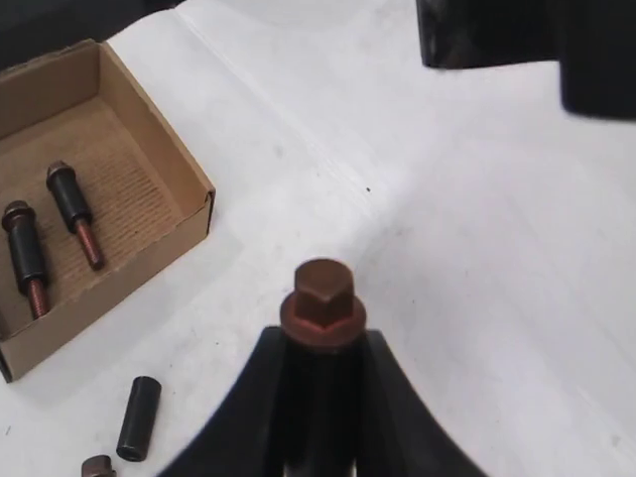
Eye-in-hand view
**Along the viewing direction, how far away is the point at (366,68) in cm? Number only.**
46.2

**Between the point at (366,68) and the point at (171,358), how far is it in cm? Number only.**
31.7

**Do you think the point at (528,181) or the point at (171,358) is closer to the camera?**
point at (171,358)

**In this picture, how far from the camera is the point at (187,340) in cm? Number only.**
28.7

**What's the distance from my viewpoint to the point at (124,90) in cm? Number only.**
32.9

